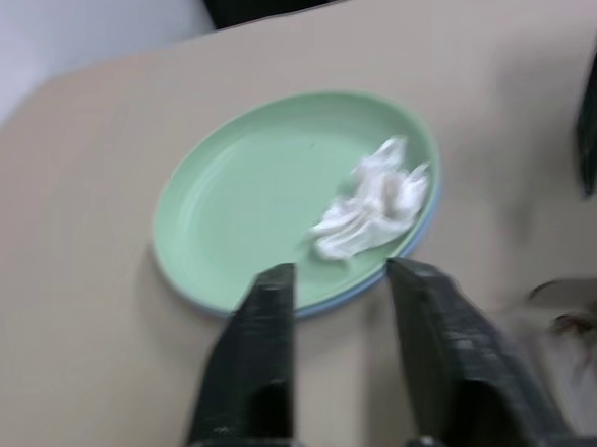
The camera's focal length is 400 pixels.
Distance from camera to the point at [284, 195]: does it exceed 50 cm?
no
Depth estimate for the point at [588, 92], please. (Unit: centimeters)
18 cm
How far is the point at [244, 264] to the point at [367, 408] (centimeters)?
11 cm
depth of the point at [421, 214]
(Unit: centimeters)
21 cm
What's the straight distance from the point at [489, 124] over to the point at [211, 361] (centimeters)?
27 cm
